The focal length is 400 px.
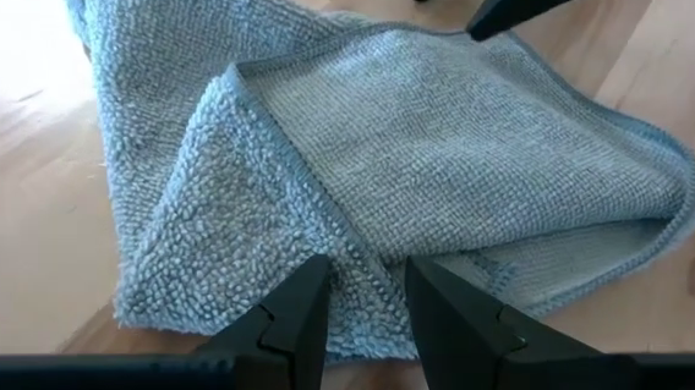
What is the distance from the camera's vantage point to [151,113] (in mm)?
137

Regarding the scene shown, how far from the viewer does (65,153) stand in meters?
0.140

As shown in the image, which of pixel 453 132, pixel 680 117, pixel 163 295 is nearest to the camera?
pixel 163 295

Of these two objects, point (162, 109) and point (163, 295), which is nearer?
point (163, 295)

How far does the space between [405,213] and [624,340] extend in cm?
8.2

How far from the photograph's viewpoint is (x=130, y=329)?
11.1 centimetres

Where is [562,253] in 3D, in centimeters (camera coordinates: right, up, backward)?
(7.3, -2.0, -13.5)

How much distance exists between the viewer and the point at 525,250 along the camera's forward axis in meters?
0.133

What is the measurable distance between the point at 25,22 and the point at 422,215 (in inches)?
7.63

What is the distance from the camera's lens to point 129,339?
110 millimetres

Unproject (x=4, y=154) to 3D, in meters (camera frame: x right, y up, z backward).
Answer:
(-0.123, 0.014, -0.137)

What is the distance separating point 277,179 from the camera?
12.0cm

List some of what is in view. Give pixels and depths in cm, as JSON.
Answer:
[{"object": "grey towel", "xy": [364, 246], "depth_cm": 11.2}]

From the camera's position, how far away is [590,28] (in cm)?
21.7

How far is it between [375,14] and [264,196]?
0.131 meters

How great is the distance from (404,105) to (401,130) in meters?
0.013

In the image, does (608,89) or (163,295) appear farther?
(608,89)

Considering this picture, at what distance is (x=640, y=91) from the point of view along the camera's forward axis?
194 millimetres
